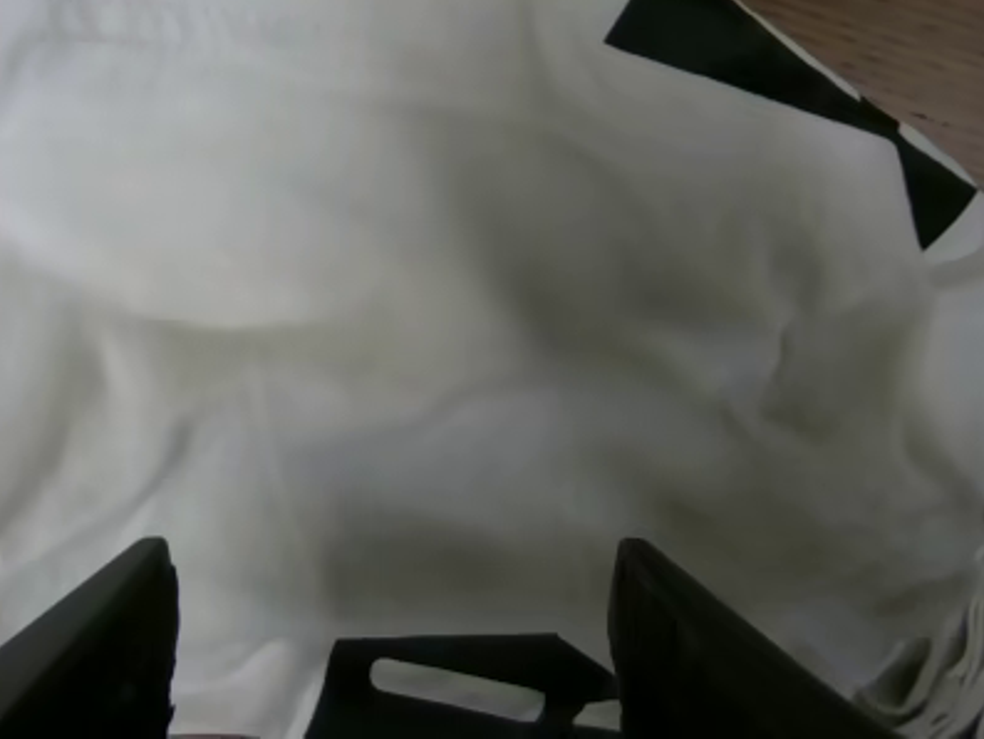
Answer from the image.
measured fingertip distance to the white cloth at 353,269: 6.7 cm.
